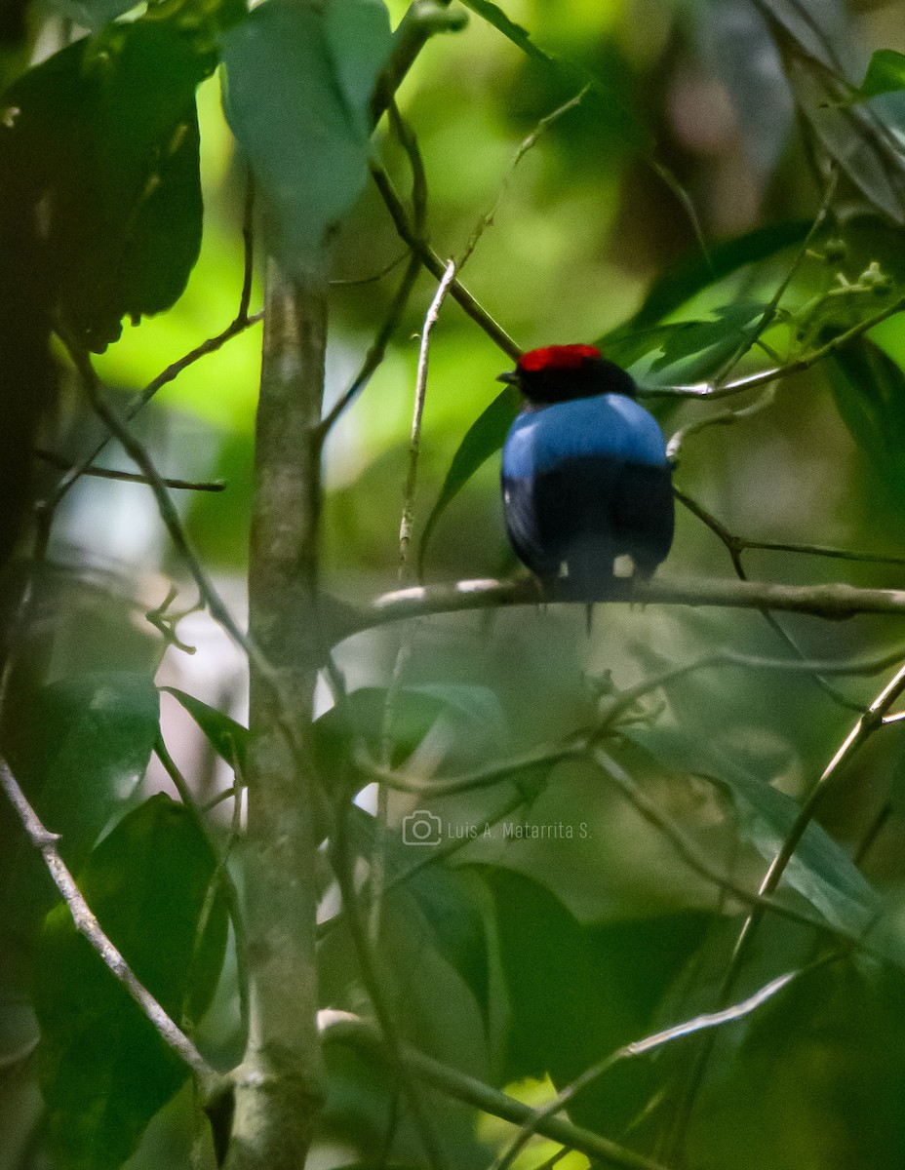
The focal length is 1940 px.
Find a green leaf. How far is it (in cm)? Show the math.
Location: (585, 993)
Opposite edges: (527, 877), (623, 1128)
Apparent size = √((623 − 527)² + (1128 − 877)²) = 269 px
Actual size ≈ 9.3 cm
Distance from the camera = focal length × actual size / apparent size = 1940 × 9.3 / 269 = 67.1 cm
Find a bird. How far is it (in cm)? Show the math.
Location: (584, 474)
Opposite edges: (566, 345), (601, 598)
Apparent size = √((601 − 566)² + (598 − 345)²) = 255 px
Actual size ≈ 9.8 cm
Distance from the camera = focal length × actual size / apparent size = 1940 × 9.8 / 255 = 74.6 cm
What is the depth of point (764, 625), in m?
0.810
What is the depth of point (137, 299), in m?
0.680
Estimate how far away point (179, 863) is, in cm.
65.8
